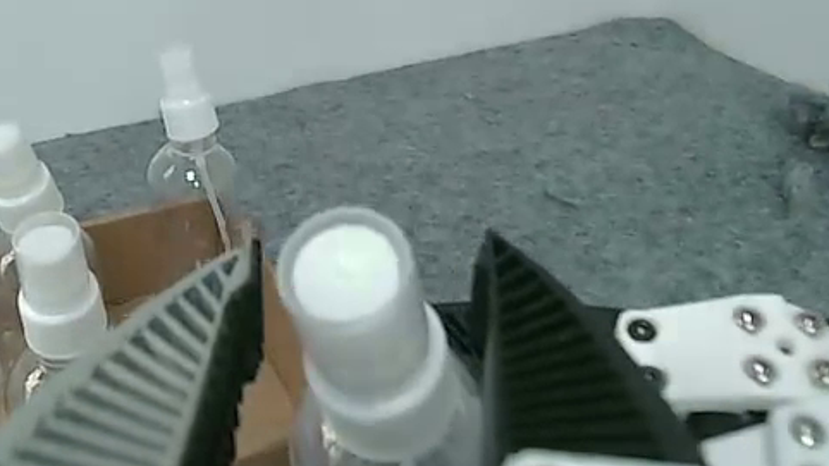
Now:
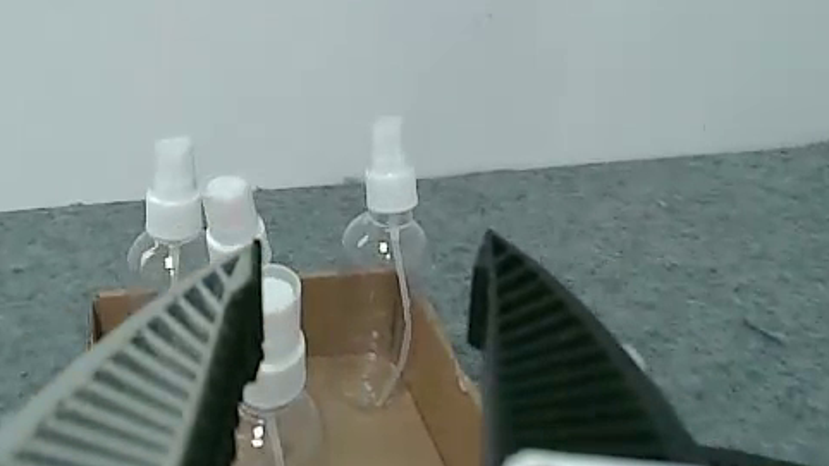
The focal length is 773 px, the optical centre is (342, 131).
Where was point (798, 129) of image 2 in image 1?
[585, 12]
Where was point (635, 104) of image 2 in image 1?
[438, 4]
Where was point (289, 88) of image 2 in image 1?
[84, 24]
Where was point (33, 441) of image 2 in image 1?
on the gripper
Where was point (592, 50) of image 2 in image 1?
out of view
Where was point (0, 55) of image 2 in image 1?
out of view
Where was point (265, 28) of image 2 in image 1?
out of view
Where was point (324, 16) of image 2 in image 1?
out of view
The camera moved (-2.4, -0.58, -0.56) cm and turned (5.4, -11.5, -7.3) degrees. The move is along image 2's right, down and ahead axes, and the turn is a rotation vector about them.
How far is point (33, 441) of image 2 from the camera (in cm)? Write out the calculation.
Match in image 1: it moves with the camera, so can't triangulate
Depth by eye ≈ 8.4 cm
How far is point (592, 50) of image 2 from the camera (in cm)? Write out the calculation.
Match in image 1: out of view, so can't triangulate
Depth by eye ≈ 70.8 cm
